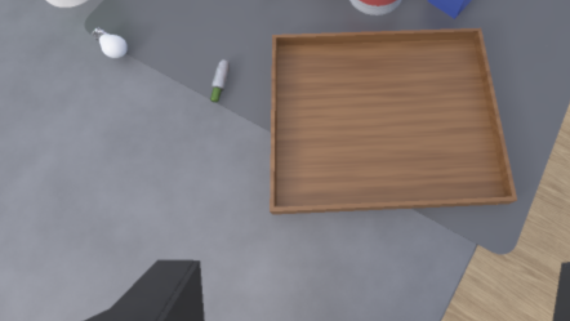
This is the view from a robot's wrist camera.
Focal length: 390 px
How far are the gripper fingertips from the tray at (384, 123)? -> 0.276 m, roughly.
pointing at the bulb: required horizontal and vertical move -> 0.227 m left and 0.062 m up.
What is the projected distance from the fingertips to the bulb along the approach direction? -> About 0.299 m.
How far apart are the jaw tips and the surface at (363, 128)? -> Something like 0.271 m.
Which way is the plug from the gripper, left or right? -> It's left for the plug.
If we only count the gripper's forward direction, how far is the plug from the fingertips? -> The plug: 0.288 m.
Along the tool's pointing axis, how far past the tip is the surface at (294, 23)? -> I'd say 0.338 m.
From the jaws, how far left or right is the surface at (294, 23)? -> For the surface at (294, 23): 0.052 m left.
